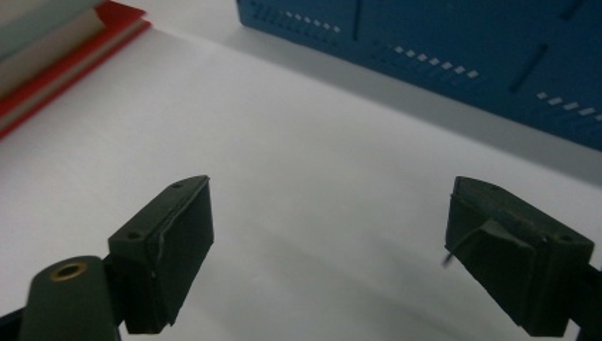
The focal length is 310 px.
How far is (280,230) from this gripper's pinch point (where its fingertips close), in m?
0.03

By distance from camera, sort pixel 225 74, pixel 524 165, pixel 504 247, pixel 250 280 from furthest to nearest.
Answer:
pixel 225 74
pixel 524 165
pixel 250 280
pixel 504 247

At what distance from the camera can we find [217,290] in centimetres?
11.8

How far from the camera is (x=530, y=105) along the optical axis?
0.15 meters

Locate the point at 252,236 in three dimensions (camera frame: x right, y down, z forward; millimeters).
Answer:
(-20, 27, 129)

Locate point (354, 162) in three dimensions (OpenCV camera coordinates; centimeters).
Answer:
(2.6, -0.4, 14.7)

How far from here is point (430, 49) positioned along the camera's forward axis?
0.495 feet

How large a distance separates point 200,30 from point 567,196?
22.6 centimetres

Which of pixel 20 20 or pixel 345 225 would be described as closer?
pixel 345 225

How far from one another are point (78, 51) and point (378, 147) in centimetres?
18.3

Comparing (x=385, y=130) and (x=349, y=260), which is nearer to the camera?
(x=349, y=260)

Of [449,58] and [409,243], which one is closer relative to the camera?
[409,243]

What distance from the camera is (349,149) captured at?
151mm

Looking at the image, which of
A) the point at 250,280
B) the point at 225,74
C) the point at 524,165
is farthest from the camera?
the point at 225,74

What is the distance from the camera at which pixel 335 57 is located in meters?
0.19

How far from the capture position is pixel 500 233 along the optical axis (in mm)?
71

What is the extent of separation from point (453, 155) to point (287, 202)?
0.08 meters

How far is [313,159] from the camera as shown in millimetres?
149

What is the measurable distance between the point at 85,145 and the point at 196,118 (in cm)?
5.7

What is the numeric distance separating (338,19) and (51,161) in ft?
0.54

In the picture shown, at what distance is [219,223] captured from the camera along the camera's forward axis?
0.435ft

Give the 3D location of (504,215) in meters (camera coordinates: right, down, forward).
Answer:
(0.048, 0.010, 0.072)

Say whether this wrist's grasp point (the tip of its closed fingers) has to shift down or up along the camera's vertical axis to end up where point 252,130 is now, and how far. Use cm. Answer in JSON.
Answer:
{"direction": "up", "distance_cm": 3.0}

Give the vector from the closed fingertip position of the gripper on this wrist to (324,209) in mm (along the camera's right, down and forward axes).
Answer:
(2, 8, 23)

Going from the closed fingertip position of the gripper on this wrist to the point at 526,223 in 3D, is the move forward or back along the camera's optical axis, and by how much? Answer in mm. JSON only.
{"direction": "back", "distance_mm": 45}

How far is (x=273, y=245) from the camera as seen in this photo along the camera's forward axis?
12.7cm

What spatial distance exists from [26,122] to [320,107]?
16.0 cm
